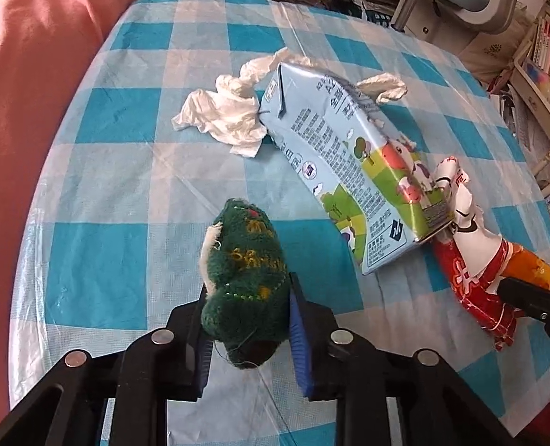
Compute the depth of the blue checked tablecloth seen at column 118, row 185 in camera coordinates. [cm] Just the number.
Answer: 15.0
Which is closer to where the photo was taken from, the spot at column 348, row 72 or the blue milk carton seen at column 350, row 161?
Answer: blue milk carton seen at column 350, row 161
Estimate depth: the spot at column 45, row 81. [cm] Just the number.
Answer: 15.9
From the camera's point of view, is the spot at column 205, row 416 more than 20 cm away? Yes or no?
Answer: no
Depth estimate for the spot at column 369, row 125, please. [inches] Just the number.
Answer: 5.1
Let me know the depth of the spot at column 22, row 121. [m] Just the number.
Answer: 0.140
